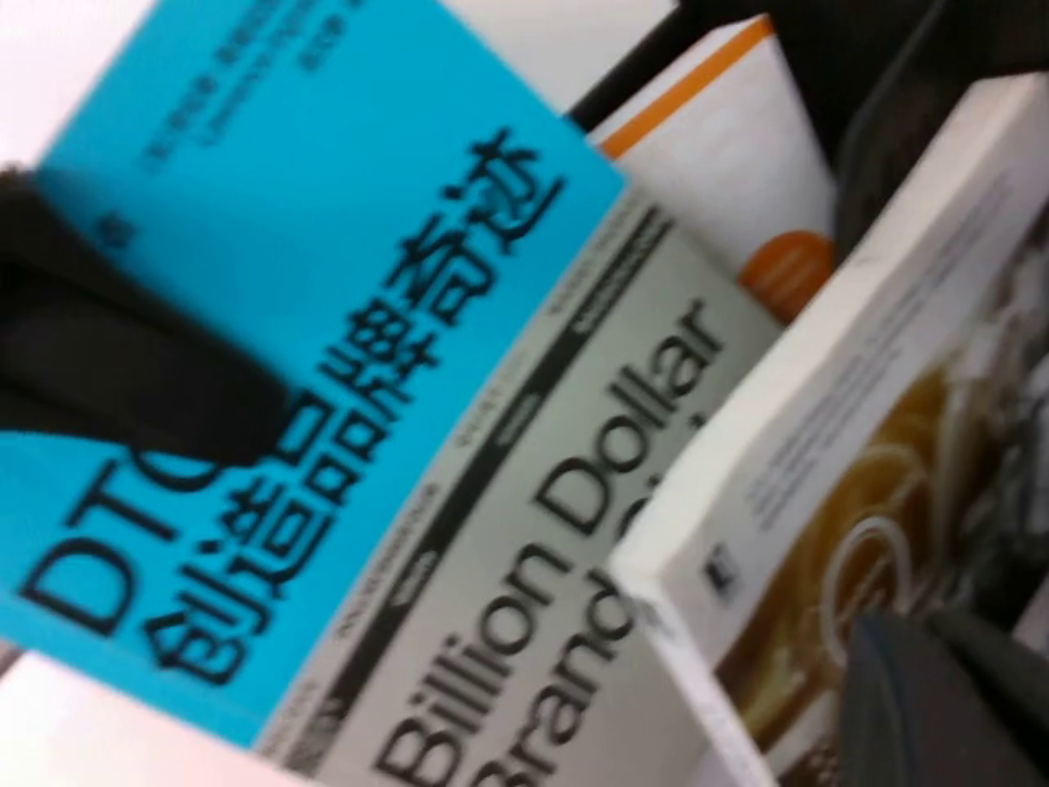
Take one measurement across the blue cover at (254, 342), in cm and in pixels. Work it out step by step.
Real size ≈ 9.1 cm
Endpoints: (61, 212), (429, 459)
Size in pixels = √((429 - 61)² + (459 - 212)²) = 443 px
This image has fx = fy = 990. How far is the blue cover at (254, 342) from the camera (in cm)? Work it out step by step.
Depth = focal length × real size / size in pixels = 990 × 9.1 / 443 = 20.3 cm
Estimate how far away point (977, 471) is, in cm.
24.5
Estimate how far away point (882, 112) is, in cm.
23.0
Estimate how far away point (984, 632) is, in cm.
10.7
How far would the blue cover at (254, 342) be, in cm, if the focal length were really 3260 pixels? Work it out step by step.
Depth = focal length × real size / size in pixels = 3260 × 9.1 / 443 = 67.0 cm
